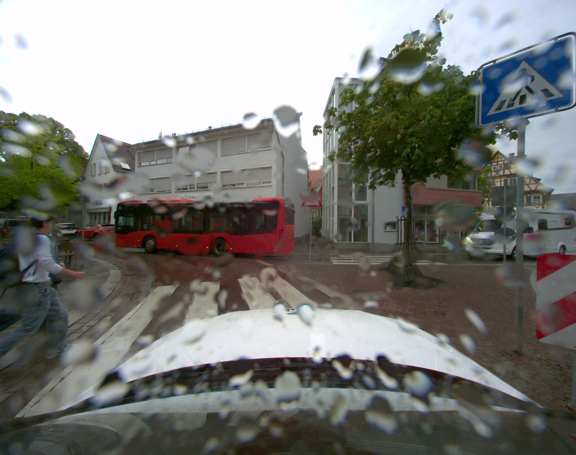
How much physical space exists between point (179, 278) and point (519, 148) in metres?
12.9

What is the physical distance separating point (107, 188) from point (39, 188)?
671 inches

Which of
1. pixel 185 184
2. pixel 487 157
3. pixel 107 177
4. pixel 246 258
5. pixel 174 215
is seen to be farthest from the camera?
pixel 107 177

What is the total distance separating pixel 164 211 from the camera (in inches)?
471

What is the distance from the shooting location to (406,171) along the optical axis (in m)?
6.27

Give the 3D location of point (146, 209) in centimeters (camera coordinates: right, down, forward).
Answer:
(-815, -93, 1203)

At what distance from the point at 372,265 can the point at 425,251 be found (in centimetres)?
811

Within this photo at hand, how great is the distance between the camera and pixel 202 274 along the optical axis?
1114 cm

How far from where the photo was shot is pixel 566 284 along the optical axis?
567 centimetres

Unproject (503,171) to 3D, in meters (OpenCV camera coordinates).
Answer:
(32.40, -8.28, 32.97)

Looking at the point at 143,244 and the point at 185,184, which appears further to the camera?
the point at 185,184

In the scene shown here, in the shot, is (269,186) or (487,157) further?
(269,186)

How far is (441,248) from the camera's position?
1700 cm

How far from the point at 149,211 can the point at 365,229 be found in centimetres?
1506

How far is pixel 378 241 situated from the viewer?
50.2 ft

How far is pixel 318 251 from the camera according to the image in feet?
47.0

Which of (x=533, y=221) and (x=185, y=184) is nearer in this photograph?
(x=533, y=221)

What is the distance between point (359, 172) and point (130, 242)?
12.8 metres

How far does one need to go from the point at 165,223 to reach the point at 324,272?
10.00 meters

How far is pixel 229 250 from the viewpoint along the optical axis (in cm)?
1108

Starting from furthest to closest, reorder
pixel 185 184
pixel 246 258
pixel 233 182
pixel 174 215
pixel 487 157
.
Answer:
pixel 185 184 → pixel 233 182 → pixel 174 215 → pixel 246 258 → pixel 487 157

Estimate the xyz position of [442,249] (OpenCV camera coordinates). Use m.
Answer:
(11.14, 1.71, 15.98)

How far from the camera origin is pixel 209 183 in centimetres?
1835
